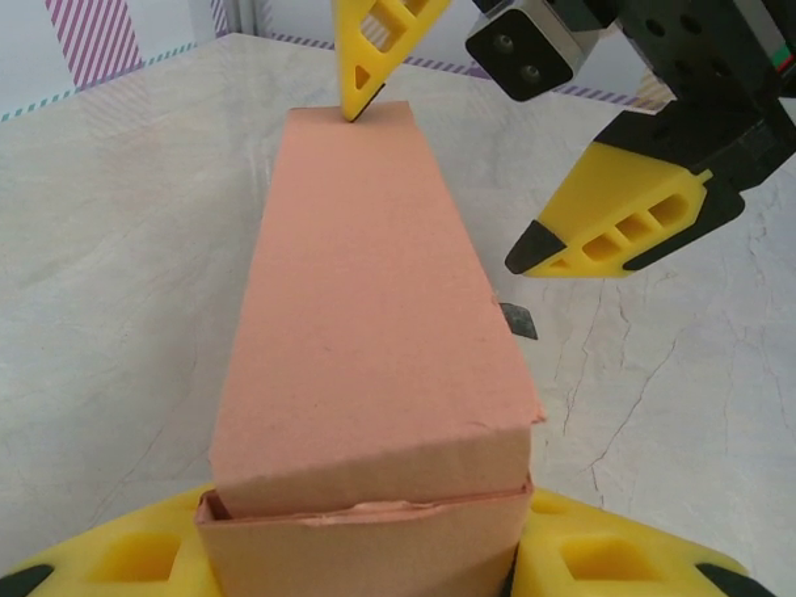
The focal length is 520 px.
Is the salmon-orange matte card paper box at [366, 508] higher or lower than the gripper's aim point in the wrist camera, and by what distance? Round it. Answer in a sentence. Answer: The vertical component of the salmon-orange matte card paper box's offset from the gripper axis, in the wrist image, is 2 centimeters up.
